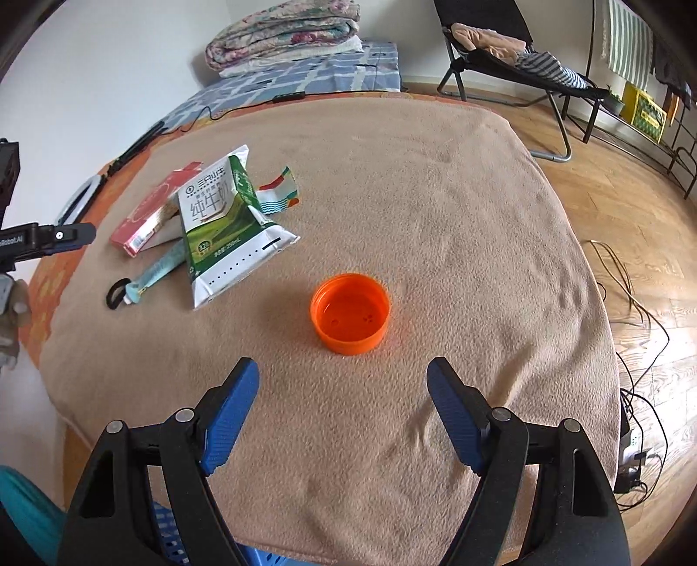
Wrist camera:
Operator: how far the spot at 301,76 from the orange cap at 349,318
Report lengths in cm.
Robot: 80.6 centimeters
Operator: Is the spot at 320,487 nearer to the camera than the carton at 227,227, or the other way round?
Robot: the spot at 320,487
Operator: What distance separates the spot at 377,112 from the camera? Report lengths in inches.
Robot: 12.5 inches
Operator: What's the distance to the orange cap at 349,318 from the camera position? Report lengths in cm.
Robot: 17.0 centimeters
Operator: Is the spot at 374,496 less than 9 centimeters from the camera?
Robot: nope
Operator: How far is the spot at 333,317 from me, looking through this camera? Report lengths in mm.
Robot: 170 millimeters
